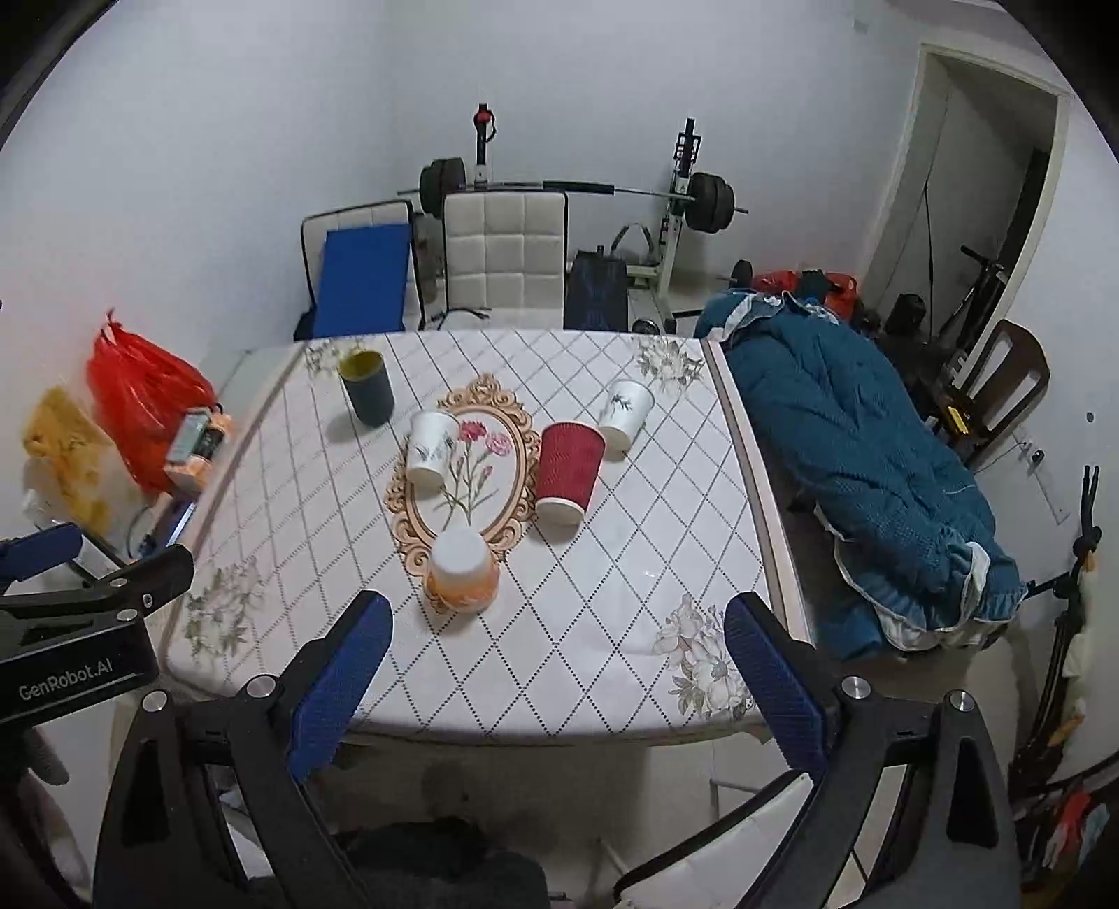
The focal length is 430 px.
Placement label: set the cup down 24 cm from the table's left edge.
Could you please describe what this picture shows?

A gripper faces a table with several cups on a patterned tablecloth, in a room with white padded chairs, a barbell on a rack and a heap of teal bedding.

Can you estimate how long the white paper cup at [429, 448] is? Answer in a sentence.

Taking its longest dimension, the white paper cup at [429, 448] measures about 11.4 cm.

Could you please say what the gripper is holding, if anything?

Nothing; it's open and empty.

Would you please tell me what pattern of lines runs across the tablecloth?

The tablecloth has a diamond lattice pattern made of dotted lines.

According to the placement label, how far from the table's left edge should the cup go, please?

The label says the cup should go 24 cm from the table's left edge.

